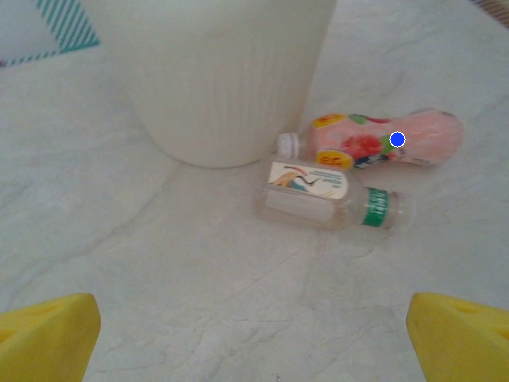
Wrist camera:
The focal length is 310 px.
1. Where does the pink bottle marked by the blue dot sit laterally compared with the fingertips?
right: 16.1cm
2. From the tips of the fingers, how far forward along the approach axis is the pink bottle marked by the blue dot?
around 26.1cm
